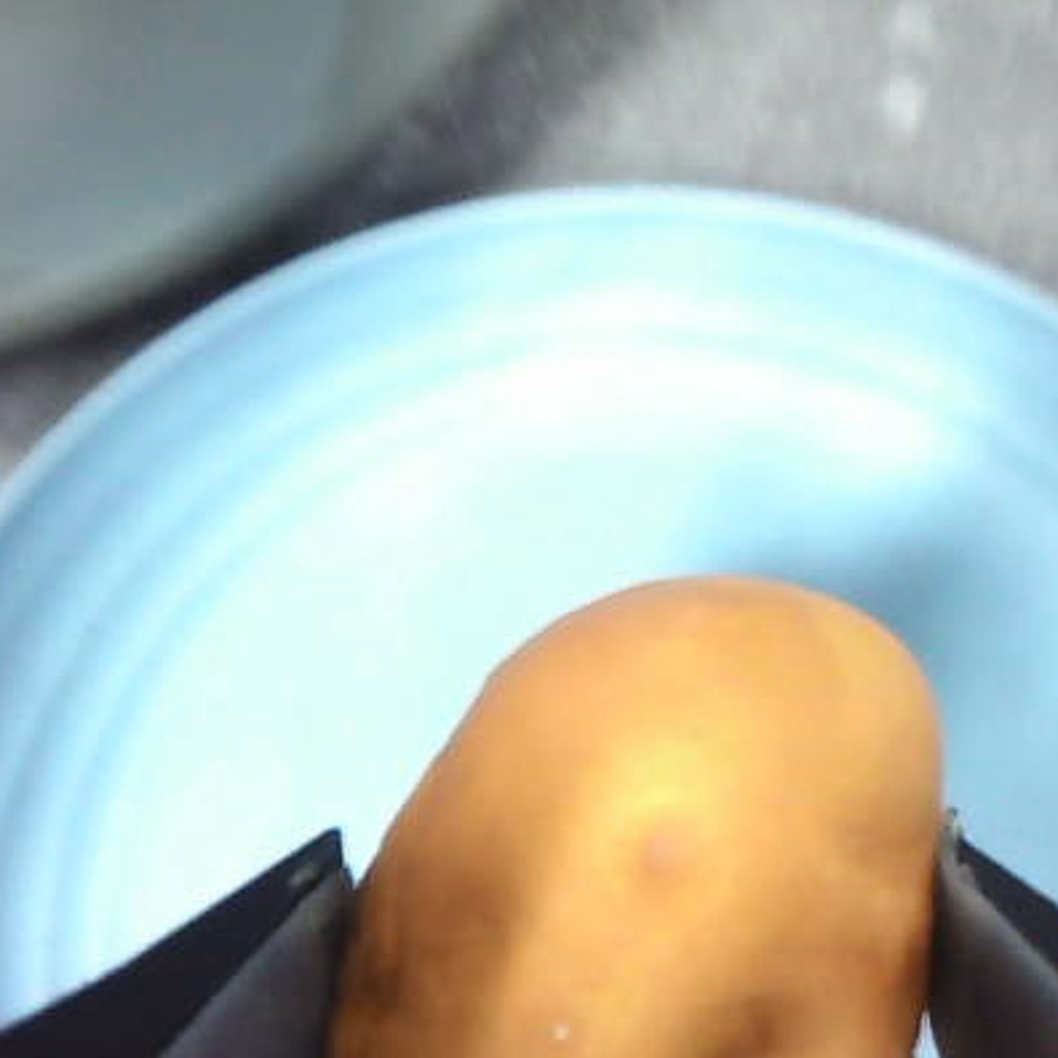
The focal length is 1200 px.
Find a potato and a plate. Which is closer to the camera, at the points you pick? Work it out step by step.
Potato: pixel (645, 928), depth ≈ 9.9 cm
Plate: pixel (199, 647), depth ≈ 17.4 cm
Compare the depths: 9.9 < 17.4
Closer to the camera: potato
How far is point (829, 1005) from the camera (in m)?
0.10
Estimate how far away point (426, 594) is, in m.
0.18
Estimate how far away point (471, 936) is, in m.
0.10
